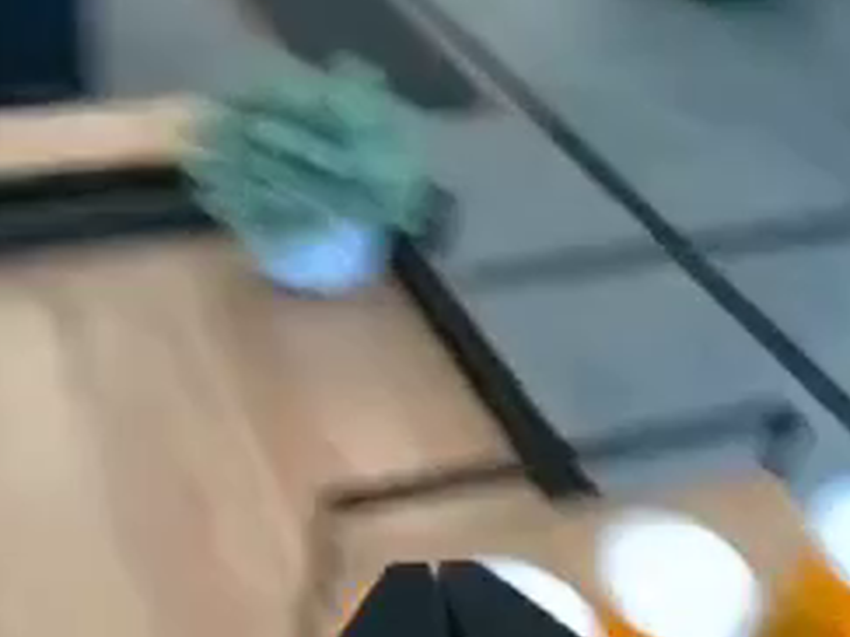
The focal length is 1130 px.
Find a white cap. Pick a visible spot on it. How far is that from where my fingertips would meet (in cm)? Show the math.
Where the fingertips would meet: at (436, 612), depth ≈ 10.9 cm
White cap: at (673, 572), depth ≈ 34.0 cm
Ahead = object depth - fingertip depth = 34.0 - 10.9 = 23.1 cm
Right of the fingertips ≈ 9.4 cm
Down from the fingertips ≈ 2.7 cm
Total distance = √(ahead² + right² + down²) = √(23.1² + 9.4² + 2.7²) = 25.1 cm
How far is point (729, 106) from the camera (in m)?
2.97
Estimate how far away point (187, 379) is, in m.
0.70
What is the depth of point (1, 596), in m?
0.56
